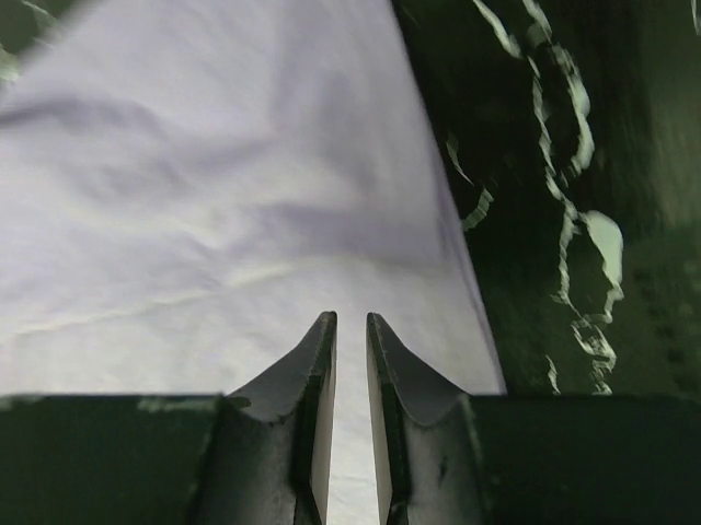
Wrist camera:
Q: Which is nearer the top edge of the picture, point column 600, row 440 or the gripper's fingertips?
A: the gripper's fingertips
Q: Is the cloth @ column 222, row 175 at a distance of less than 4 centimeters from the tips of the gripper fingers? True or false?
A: false
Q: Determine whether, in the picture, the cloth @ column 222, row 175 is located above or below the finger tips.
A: above
